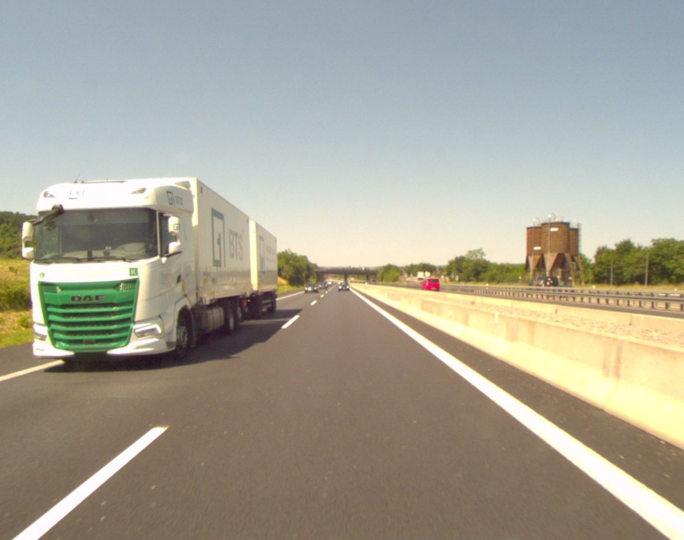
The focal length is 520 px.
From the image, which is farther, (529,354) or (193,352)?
(193,352)

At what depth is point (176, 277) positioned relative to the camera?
10.4m

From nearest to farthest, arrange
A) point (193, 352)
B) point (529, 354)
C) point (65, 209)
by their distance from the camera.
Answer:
point (529, 354) → point (65, 209) → point (193, 352)

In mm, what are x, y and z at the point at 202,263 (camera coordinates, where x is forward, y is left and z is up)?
(12259, 3313, 156)

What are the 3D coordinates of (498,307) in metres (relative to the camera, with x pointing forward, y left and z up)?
(18.28, -5.47, -1.32)

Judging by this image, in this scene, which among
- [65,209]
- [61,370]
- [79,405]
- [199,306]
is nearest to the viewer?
[79,405]

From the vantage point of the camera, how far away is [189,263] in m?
11.3

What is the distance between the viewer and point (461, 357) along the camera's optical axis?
10670 mm

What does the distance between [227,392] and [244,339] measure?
711 cm

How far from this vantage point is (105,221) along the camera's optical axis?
31.2 feet

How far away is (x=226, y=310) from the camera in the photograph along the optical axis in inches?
598

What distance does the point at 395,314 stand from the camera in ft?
78.3

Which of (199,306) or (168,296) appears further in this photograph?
(199,306)

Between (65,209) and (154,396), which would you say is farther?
(65,209)

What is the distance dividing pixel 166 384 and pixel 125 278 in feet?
6.72

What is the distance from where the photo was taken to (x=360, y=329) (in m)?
17.1

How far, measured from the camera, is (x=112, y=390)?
8301 mm

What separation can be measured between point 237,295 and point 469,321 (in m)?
7.50

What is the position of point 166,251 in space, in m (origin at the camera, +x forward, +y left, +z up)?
(10.71, 3.65, 0.38)

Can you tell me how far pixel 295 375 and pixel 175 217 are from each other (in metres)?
4.21

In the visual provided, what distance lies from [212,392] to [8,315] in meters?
17.4

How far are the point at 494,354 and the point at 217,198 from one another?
830 cm

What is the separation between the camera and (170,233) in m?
9.78
